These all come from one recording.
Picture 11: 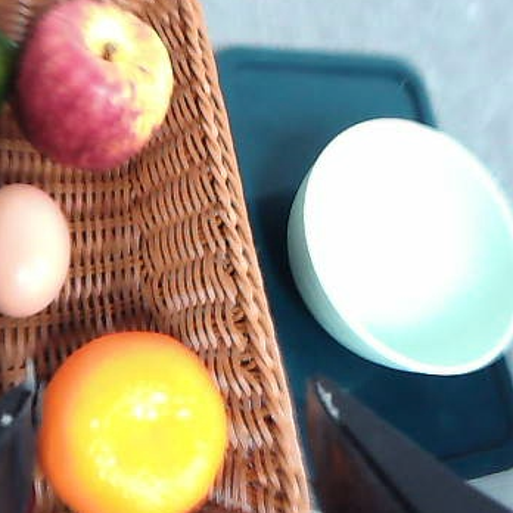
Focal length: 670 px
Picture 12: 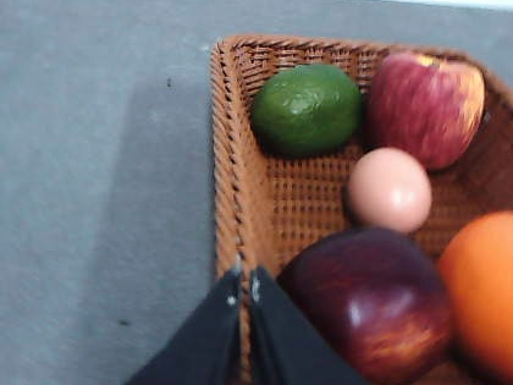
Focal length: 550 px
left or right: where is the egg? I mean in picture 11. left
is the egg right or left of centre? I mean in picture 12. right
